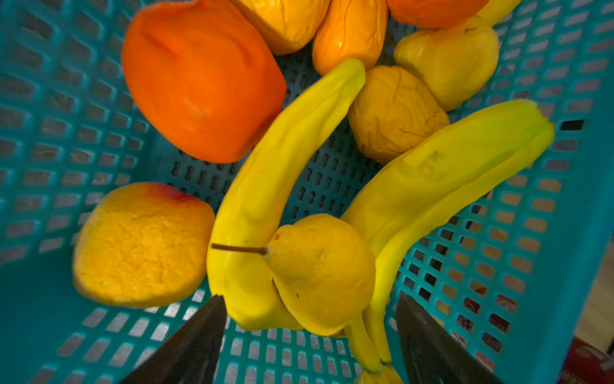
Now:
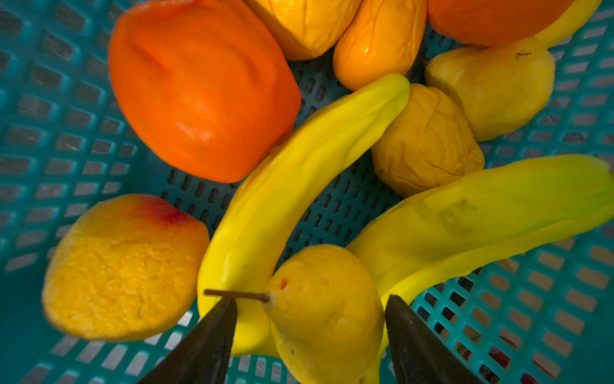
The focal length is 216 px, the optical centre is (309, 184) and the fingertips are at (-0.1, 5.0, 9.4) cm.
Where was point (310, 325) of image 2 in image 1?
[304, 260]
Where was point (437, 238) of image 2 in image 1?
[418, 188]
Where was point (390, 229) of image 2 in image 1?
[377, 190]
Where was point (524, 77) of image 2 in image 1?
[472, 47]
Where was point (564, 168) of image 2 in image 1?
[507, 110]
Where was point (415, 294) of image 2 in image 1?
[404, 251]
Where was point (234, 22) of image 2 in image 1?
[230, 19]
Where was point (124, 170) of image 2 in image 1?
[133, 163]
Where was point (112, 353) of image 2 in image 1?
[137, 324]
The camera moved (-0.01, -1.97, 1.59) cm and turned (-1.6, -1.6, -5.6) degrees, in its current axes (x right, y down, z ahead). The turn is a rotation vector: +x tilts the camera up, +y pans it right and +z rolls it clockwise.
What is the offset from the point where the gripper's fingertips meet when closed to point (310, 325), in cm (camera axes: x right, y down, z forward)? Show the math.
Same point in image 1: (304, 260)
Lens distortion: small
With the camera's turn undone = (304, 260) rotated by (1.6, 1.6, 5.6) degrees = (303, 253)
Disparity in y = 253 − 325 = -72 px
Pixels from centre = 253 − 184 = 69 px
Depth = (focal length × move down − pixels from centre × move ahead) ÷ disparity = (216 × (-1.97) − 69 × 1.59) ÷ (-72) = (-425.52 − 109.71) ÷ (-72) = -535.23 ÷ (-72) = 7.4 cm
Right of the camera ≈ 0.0 cm
Down from the camera ≈ 4.5 cm
Offset = (right, down, depth) − fingertips = (0.0, 4.5, 7.4) − (-0.1, 5.0, 9.4) = (0.1, -0.5, -2.0) cm
If I closed now, would that point be between the fingertips? maybe
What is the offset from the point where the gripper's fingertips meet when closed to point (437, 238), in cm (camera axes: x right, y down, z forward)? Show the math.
Same point in image 1: (418, 188)
Lens distortion: small
With the camera's turn undone = (418, 188) rotated by (1.6, 1.6, 5.6) degrees = (425, 193)
Disparity in y = 193 − 238 = -45 px
Pixels from centre = 193 − 184 = 9 px
Depth = (focal length × move down − pixels from centre × move ahead) ÷ disparity = (216 × (-1.97) − 9 × 1.59) ÷ (-45) = (-425.52 − 14.31) ÷ (-45) = -439.83 ÷ (-45) = 9.8 cm
Right of the camera = (x − centre x) × depth ÷ focal length = (437 − 309) × 9.8 ÷ 216 = 5.8 cm
Down from the camera = (y − centre y) × depth ÷ focal length = (238 − 184) × 9.8 ÷ 216 = 2.5 cm
Offset = (right, down, depth) − fingertips = (5.8, 2.5, 9.8) − (-0.1, 5.0, 9.4) = (5.9, -2.5, 0.4) cm
If I closed now, would that point be between the fingertips? no
